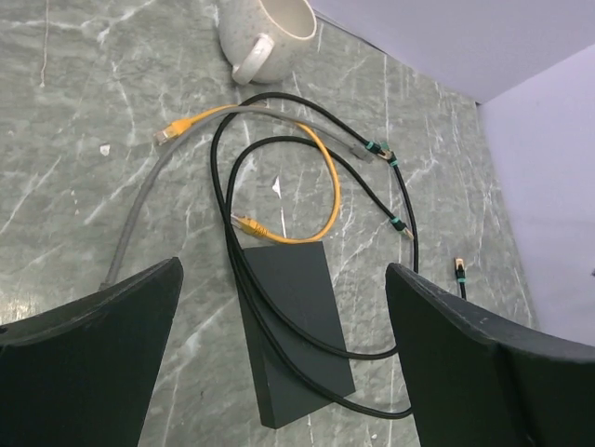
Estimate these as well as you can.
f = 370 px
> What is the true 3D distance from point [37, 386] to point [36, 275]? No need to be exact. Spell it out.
Twenty-three centimetres.
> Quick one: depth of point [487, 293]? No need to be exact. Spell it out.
Sixty-three centimetres.
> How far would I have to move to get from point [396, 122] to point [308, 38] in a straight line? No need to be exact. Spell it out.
Twenty-eight centimetres.
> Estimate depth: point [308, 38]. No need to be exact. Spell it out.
Thirty-eight centimetres.
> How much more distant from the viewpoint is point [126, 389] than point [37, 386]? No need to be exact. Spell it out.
Four centimetres.
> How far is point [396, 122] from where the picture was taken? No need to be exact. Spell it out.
Sixty-one centimetres.
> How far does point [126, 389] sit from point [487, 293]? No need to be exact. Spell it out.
Sixty-five centimetres.
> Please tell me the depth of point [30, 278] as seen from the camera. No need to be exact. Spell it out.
Twenty-five centimetres.
